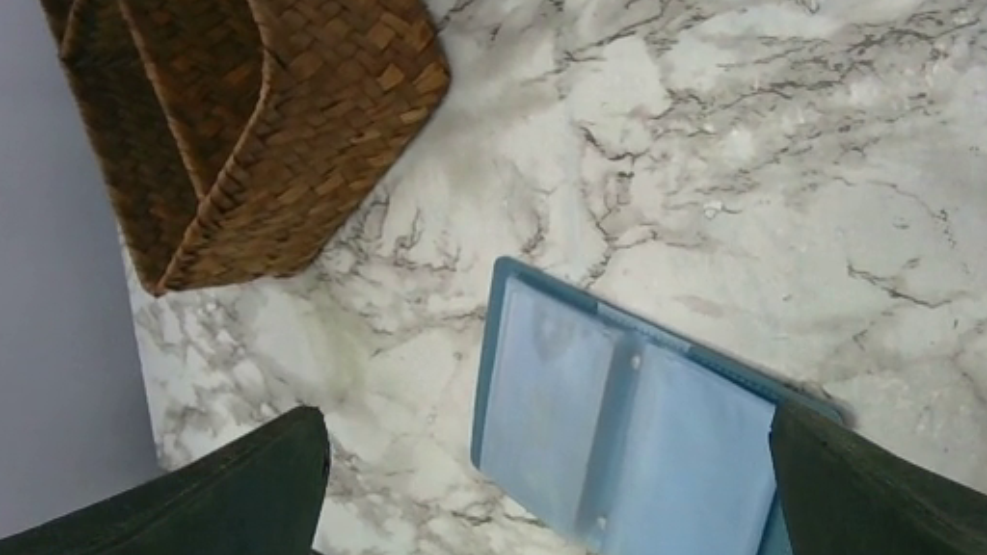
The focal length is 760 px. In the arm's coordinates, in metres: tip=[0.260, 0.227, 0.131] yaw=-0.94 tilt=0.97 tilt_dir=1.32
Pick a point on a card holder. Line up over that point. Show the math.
Card holder: pixel (617, 428)
Spot straight below the gripper: (813, 332)
Gap right in the picture ≈ -0.070 m
Gap up in the picture ≈ -0.043 m
Picture right, in the arm's axes = (cos(yaw), sin(yaw)) = (cos(-0.94), sin(-0.94)) = (0.590, -0.808)
Picture up, in the arm's axes = (-sin(yaw), cos(yaw)) = (0.808, 0.590)
Move = gap right × picture right + gap up × picture up = -0.070 × (0.590, -0.808) + (-0.043) × (0.808, 0.590) = (-0.076, 0.031) m
Goal = tip + move = (0.260, 0.227) + (-0.076, 0.031) = (0.184, 0.258) m
Length of the move = √((-0.076)² + 0.031²) = 0.082 m
Lined up before the move (within 0.02 m)? 0.082 ≥ 0.02, so no
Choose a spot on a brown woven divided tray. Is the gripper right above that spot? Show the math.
Brown woven divided tray: pixel (245, 76)
Spot straight below the gripper: (813, 332)
Gap right in the picture ≈ -0.272 m
Gap up in the picture ≈ 0.099 m
Picture right, in the arm's axes = (cos(yaw), sin(yaw)) = (cos(-0.94), sin(-0.94)) = (0.590, -0.808)
Picture up, in the arm's axes = (-sin(yaw), cos(yaw)) = (0.808, 0.590)
Move = gap right × picture right + gap up × picture up = -0.272 × (0.590, -0.808) + 0.099 × (0.808, 0.590) = (-0.080, 0.278) m
Goal = tip + move = (0.260, 0.227) + (-0.080, 0.278) = (0.180, 0.505) m
Length of the move = √((-0.080)² + 0.278²) = 0.289 m
Lined up (within 0.02 m)? 0.289 ≥ 0.02, so no
